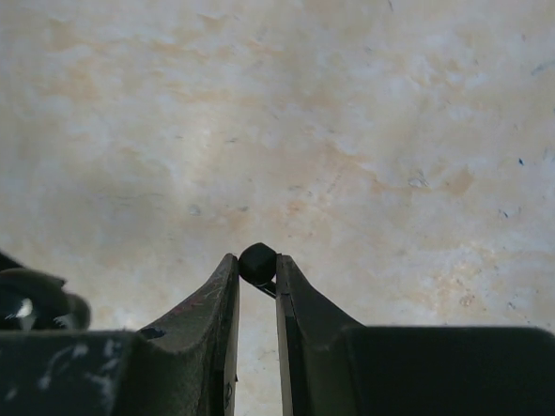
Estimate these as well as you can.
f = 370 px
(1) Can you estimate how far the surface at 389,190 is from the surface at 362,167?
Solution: Best guess: 2.5 centimeters.
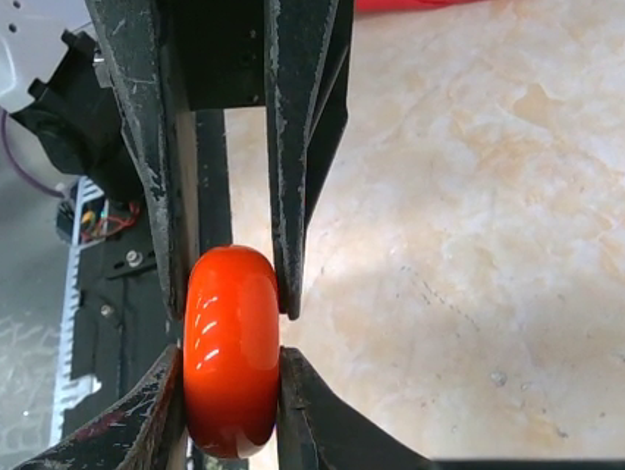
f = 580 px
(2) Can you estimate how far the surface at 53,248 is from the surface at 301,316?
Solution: Best guess: 27.8 centimeters.
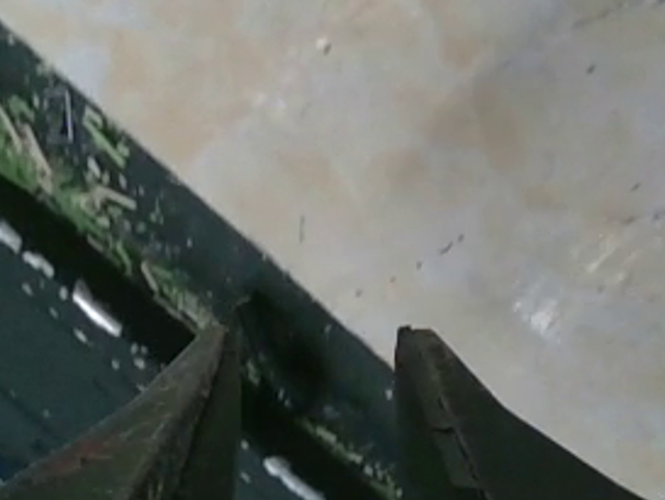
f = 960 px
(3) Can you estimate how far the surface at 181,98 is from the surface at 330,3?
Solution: Best guess: 4.0 centimeters.
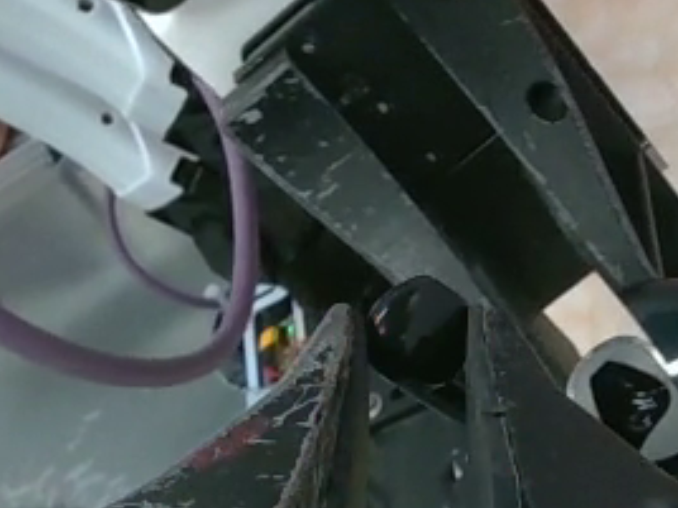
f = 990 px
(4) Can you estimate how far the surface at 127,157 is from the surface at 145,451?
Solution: Best guess: 23.2 centimeters.
